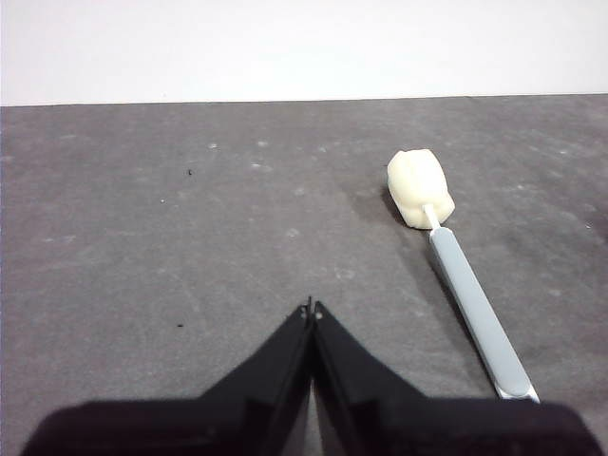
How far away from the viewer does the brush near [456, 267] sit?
0.325 m
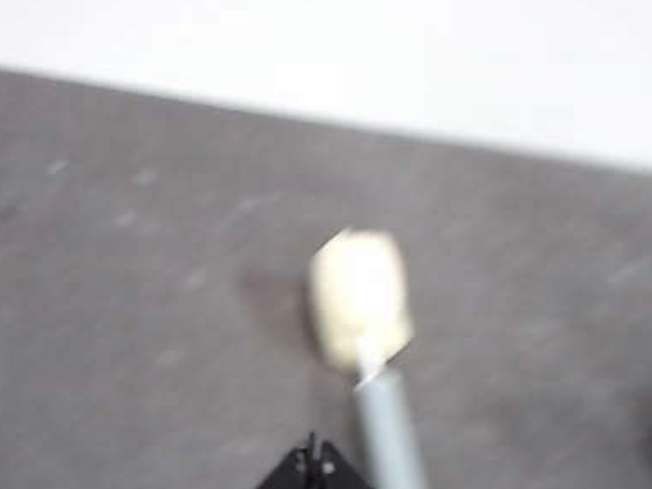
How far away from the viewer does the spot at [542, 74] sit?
0.874 m
